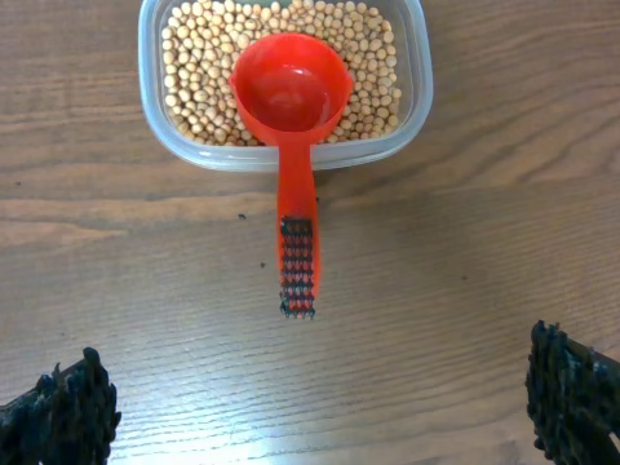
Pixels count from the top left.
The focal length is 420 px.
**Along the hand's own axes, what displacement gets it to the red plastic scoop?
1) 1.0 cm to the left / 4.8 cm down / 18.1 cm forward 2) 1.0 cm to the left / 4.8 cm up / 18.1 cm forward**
2

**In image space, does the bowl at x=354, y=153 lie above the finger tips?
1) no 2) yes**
2

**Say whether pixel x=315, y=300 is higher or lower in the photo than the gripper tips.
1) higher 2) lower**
1

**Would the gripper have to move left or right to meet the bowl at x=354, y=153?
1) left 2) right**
2

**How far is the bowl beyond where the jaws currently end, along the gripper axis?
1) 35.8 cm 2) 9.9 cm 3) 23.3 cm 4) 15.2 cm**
4

